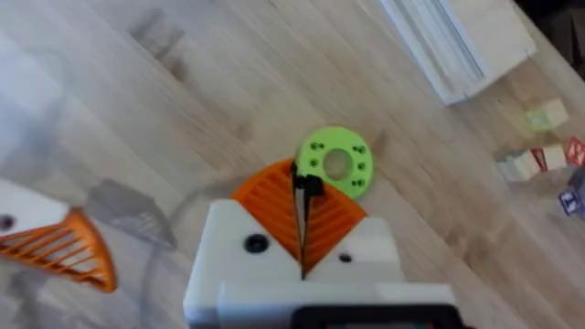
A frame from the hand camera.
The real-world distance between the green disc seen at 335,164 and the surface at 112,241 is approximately 26 cm.
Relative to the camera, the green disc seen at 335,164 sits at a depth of 40 cm.
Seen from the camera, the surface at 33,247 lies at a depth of 20 cm.
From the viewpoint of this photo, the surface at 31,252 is 20 cm away.
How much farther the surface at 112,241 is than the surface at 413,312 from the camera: 25 cm.
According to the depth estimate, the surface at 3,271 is 34 cm from the camera.
